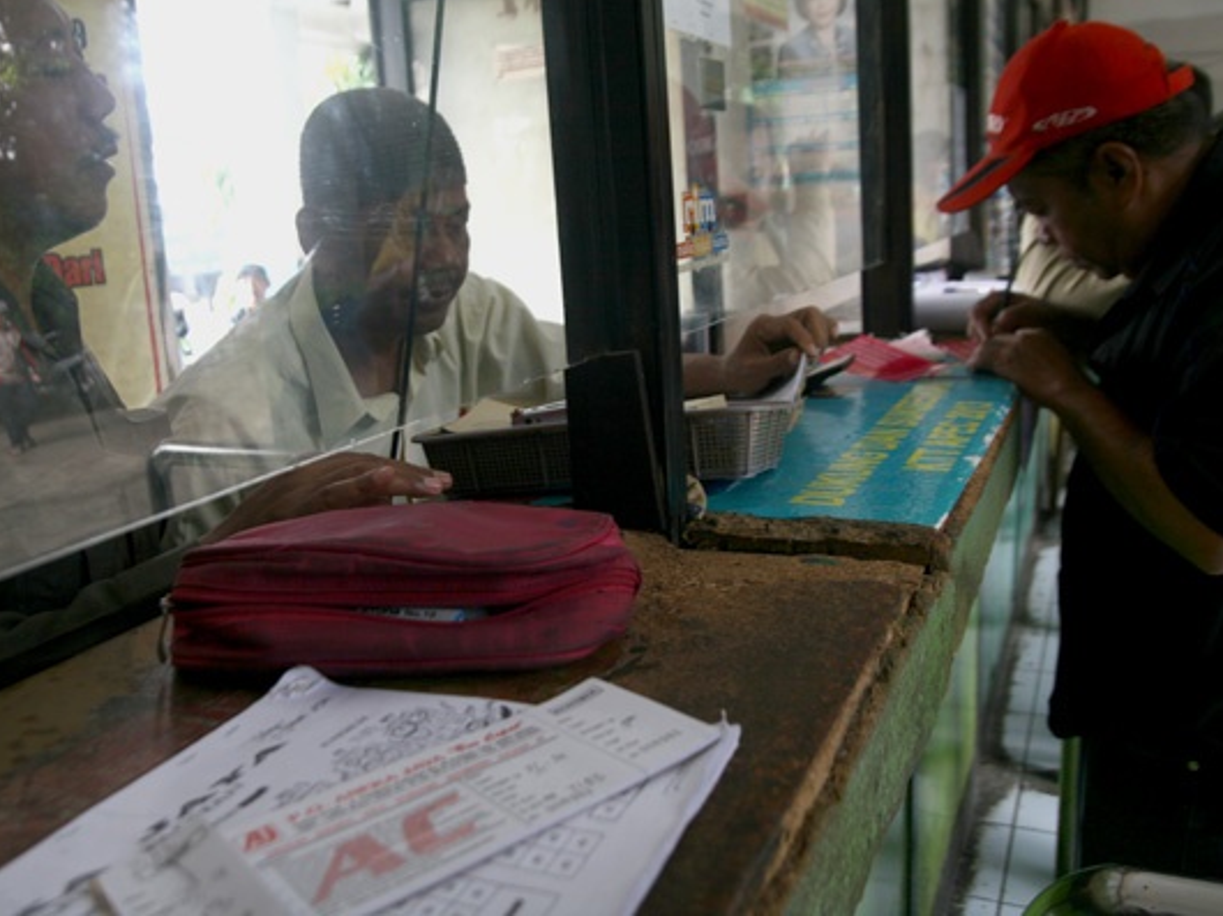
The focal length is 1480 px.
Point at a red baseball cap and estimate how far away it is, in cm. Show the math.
Pixel: (1064, 98)
Edge pixels: (938, 206), (1148, 42)
Size in the image = sqrt((1148 - 938)^2 + (206 - 42)^2) = 266 px
Actual size: about 22.2 cm
Depth = focal length * actual size / size in the image = 1480 * 22.2 / 266 = 123.5 cm
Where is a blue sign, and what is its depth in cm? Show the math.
Pixel: (878, 453)
Edge pixels: (707, 508), (1011, 404)
Size in the image = sqrt((1011 - 707)^2 + (508 - 404)^2) = 321 px
Actual size: about 27.5 cm
Depth = focal length * actual size / size in the image = 1480 * 27.5 / 321 = 126.8 cm
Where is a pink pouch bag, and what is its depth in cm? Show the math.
Pixel: (407, 589)
Edge pixels: (167, 607), (638, 575)
Size in the image = sqrt((638 - 167)^2 + (607 - 575)^2) = 472 px
Actual size: about 25.9 cm
Depth = focal length * actual size / size in the image = 1480 * 25.9 / 472 = 81.2 cm
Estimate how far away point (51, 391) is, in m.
0.77
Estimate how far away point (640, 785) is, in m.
0.69
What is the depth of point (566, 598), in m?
0.82
